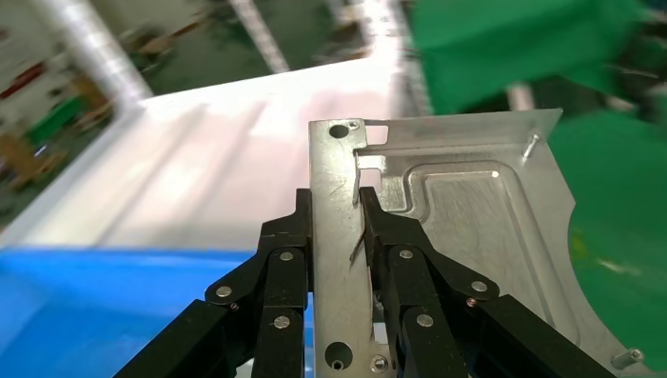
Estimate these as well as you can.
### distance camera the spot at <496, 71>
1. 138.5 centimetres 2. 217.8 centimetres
1. 138.5 centimetres

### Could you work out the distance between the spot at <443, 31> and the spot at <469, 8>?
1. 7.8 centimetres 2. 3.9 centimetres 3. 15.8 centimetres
3. 15.8 centimetres

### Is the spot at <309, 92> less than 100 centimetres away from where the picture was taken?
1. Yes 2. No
1. Yes

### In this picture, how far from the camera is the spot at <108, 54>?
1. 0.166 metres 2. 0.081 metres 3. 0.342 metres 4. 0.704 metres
4. 0.704 metres

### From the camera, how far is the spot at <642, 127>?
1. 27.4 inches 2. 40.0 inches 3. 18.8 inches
1. 27.4 inches

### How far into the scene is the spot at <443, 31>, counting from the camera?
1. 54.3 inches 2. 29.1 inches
1. 54.3 inches

